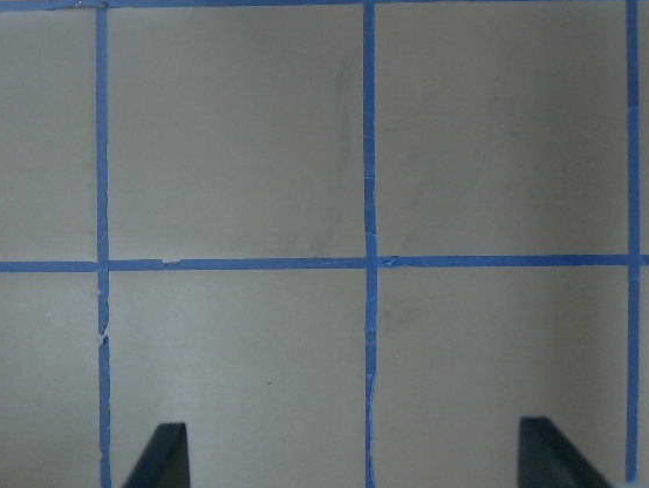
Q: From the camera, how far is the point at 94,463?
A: Around 49.1 cm
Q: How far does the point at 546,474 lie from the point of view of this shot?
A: Around 13.0 cm
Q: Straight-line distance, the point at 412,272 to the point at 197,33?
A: Around 28.8 cm
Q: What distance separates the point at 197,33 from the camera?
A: Around 48.1 cm
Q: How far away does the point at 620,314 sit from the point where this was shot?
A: Around 49.5 cm
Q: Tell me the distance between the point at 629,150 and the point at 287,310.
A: Around 33.6 cm
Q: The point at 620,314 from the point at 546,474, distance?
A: Around 42.2 cm
